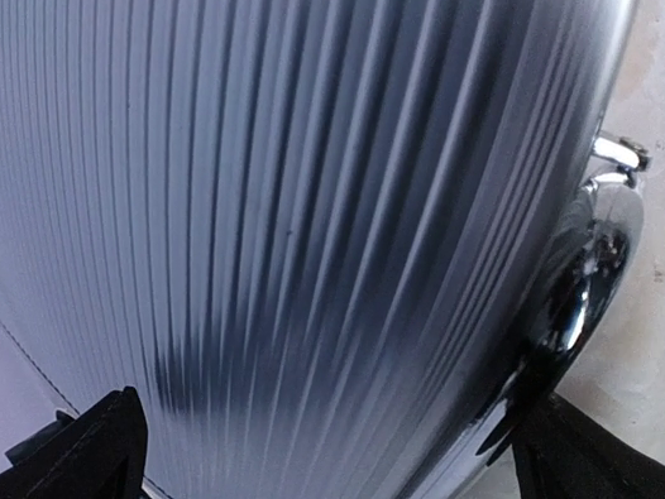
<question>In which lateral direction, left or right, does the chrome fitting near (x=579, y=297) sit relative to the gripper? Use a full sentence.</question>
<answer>From the hand's current position, the chrome fitting near (x=579, y=297) is to the right.</answer>
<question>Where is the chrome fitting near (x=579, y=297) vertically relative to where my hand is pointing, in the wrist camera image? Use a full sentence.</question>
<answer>To bring the jaws onto the chrome fitting near (x=579, y=297) vertically in the wrist view, the gripper should travel 2.2 inches up.</answer>
